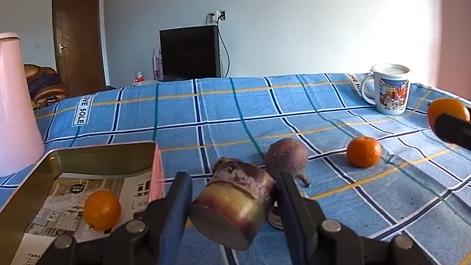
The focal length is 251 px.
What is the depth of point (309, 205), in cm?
8.7
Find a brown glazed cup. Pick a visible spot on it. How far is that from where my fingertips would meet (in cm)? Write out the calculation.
Where the fingertips would meet: pixel (233, 180), depth ≈ 13.1 cm
Brown glazed cup: pixel (233, 210), depth ≈ 9.3 cm
Forward = object depth − fingertip depth = 9.3 − 13.1 = -3.8 cm
Right of the fingertips ≈ 0.0 cm
Down from the fingertips ≈ 0.2 cm
Distance = √(forward² + right² + down²) = √((-3.8)² + 0.0² + 0.2²) = 3.8 cm
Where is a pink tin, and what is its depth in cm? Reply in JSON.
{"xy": [77, 159], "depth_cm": 26.6}
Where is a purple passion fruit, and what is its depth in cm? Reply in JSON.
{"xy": [287, 157], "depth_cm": 25.5}
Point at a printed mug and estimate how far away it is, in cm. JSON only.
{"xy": [390, 90], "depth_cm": 44.9}
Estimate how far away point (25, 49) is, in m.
2.806
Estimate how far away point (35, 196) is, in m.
0.200
